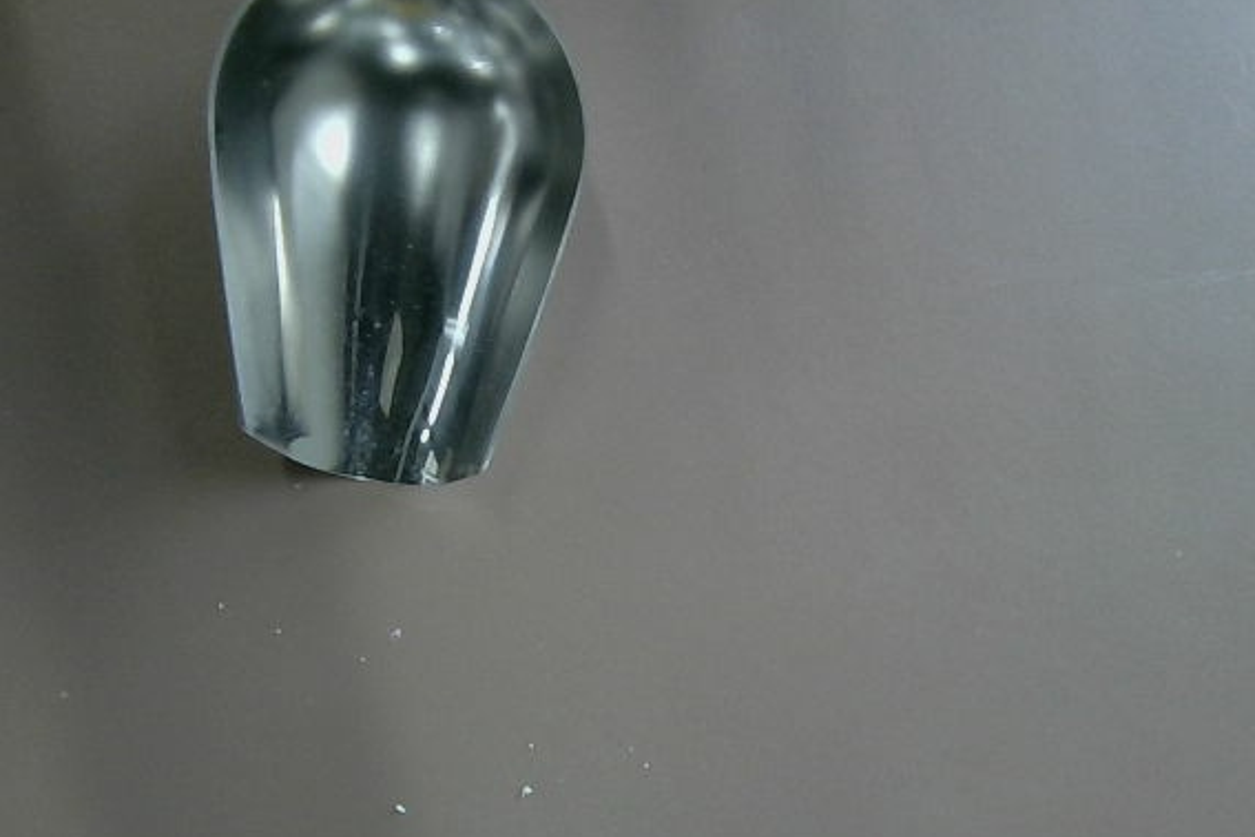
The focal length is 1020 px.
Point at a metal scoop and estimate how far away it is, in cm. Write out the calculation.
Location: (397, 105)
Opposite edges: (215, 197), (574, 197)
Apparent span = 574 - 215 = 359 px
Real span ≈ 9.4 cm
Distance from the camera = focal length · real span / apparent span = 1020 · 9.4 / 359 = 26.7 cm
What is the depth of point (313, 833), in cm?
31.8
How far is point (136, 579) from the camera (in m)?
0.308
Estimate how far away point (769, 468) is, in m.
0.318
